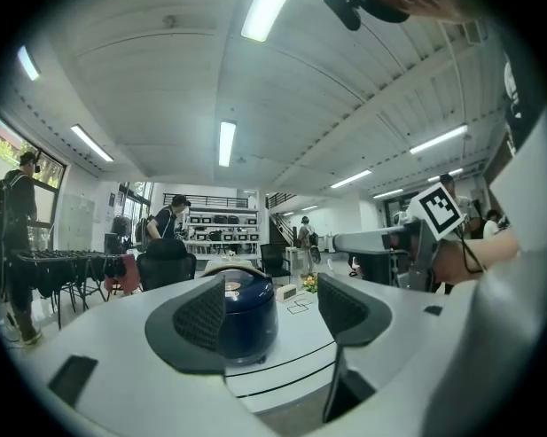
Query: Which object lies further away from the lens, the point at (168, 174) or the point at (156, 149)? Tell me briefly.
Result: Farther: the point at (168, 174)
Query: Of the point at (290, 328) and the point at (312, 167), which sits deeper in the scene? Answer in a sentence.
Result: I'd go with the point at (312, 167).
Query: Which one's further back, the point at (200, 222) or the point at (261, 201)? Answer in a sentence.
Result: The farther one is the point at (261, 201).
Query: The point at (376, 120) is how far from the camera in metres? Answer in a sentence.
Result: It's 1.50 m away.
